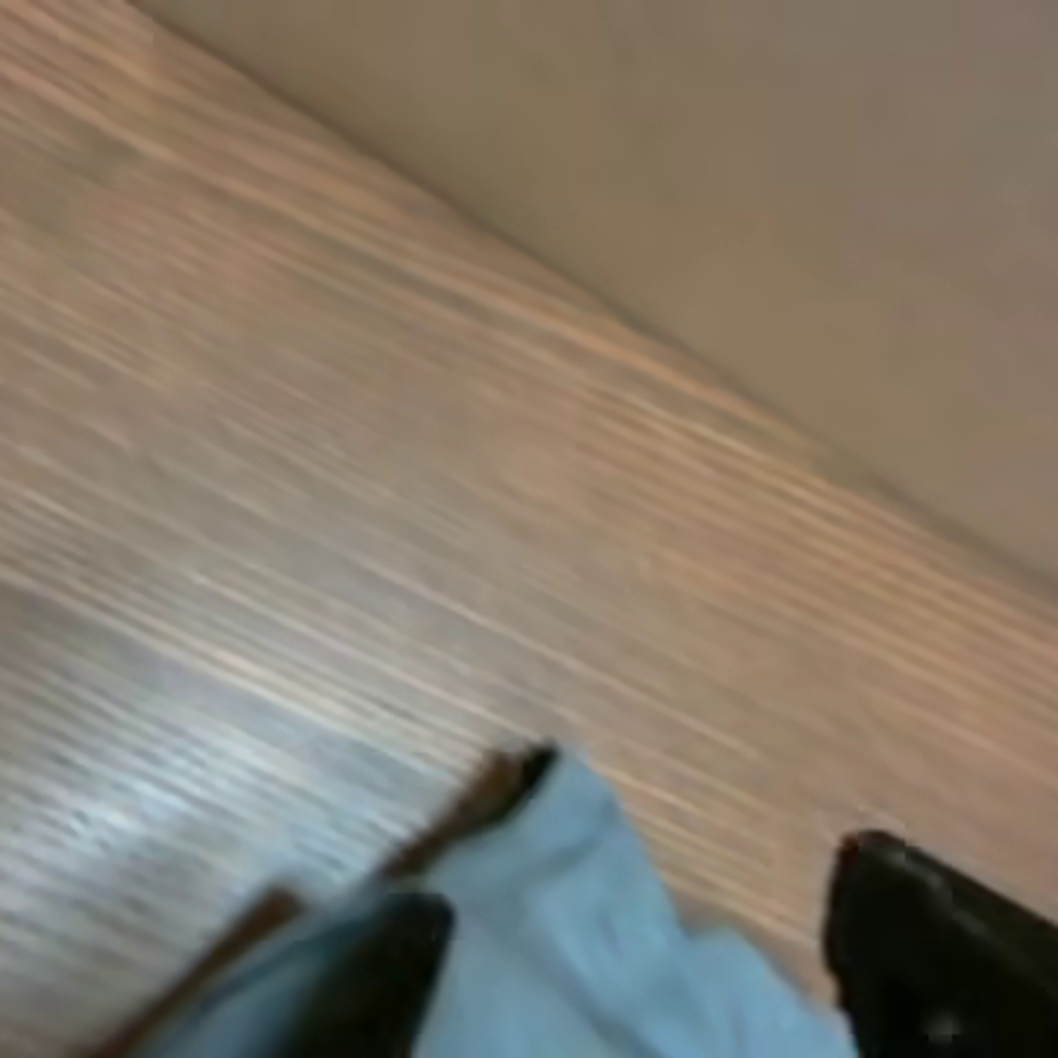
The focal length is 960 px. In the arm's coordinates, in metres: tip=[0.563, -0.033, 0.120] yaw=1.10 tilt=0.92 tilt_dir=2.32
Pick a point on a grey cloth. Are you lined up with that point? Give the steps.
Grey cloth: pixel (580, 974)
Where the gripper would land if lowered vertically: (144, 892)
Offset right in the image: about 0.088 m
Offset up in the image: about -0.016 m
Image right, in the arm's axes = (cos(yaw), sin(yaw)) = (cos(1.10), sin(1.10)) = (0.454, 0.891)
Image up, in the arm's axes = (-sin(yaw), cos(yaw)) = (-0.891, 0.454)
Move = offset right * image right + offset up * image up = 0.088 * (0.454, 0.891) + (-0.016) * (-0.891, 0.454) = (0.054, 0.071) m
Target = tip + move = (0.563, -0.033) + (0.054, 0.071) = (0.617, 0.038) m
Length of the move = sqrt(0.054^2 + 0.071^2) = 0.089 m
Lined up (within 0.02 m)? 0.089 >= 0.02, so no
